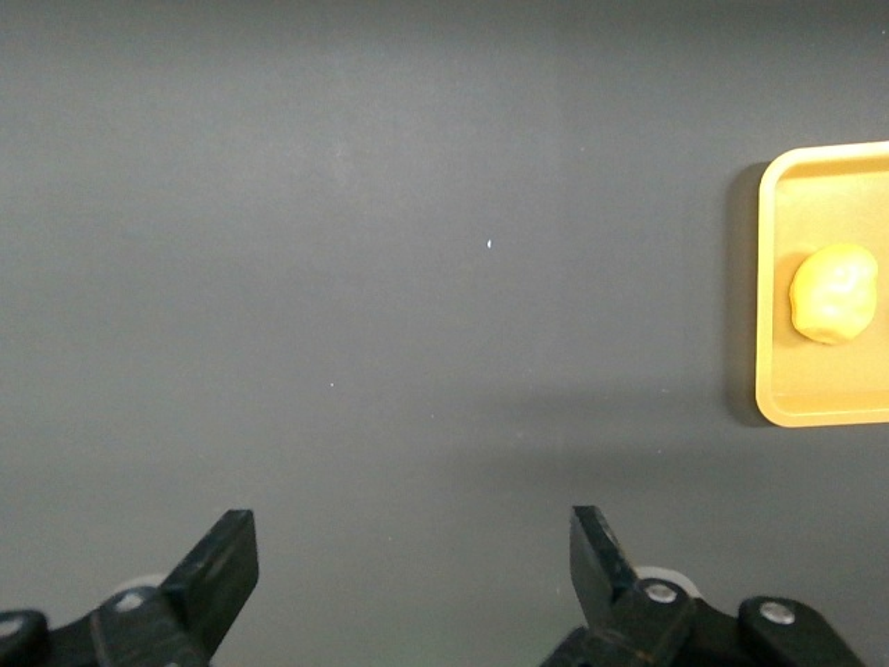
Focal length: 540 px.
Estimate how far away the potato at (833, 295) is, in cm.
49.7
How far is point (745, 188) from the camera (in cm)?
51.8
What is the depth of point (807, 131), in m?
0.508
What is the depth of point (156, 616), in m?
0.101
